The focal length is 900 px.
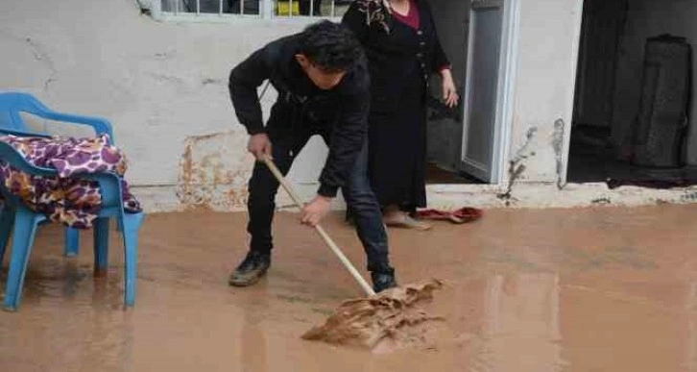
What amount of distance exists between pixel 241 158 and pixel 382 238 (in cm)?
186

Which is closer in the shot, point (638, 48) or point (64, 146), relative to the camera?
point (64, 146)

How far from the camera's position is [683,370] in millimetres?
3629

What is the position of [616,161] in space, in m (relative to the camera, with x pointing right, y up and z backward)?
(2.43, 0.23, -8.20)

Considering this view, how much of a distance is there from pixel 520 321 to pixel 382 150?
69.6 inches

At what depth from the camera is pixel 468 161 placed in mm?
6891

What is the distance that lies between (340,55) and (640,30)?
5.86 meters

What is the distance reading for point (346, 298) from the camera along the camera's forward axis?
4.32m

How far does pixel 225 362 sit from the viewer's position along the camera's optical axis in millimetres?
3506

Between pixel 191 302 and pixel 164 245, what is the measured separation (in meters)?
1.02

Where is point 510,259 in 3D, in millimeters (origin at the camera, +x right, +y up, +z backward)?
(922, -416, -5152)

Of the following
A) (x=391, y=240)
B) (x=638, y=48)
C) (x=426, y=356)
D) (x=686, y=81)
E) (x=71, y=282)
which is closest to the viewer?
(x=426, y=356)

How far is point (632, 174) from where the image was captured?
7434 mm

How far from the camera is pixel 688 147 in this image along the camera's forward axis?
7.39 metres

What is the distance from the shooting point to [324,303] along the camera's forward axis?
4.24 metres

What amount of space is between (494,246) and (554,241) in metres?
0.43

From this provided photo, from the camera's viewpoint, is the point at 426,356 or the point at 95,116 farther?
the point at 95,116

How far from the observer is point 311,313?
161 inches

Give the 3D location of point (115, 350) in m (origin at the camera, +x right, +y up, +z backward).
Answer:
(-0.92, -0.65, -3.58)

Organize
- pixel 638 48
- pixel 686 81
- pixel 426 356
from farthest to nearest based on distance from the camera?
pixel 638 48 → pixel 686 81 → pixel 426 356

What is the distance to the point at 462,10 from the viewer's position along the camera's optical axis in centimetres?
732

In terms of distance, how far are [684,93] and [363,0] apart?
3.42 meters

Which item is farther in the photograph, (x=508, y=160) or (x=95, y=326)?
(x=508, y=160)
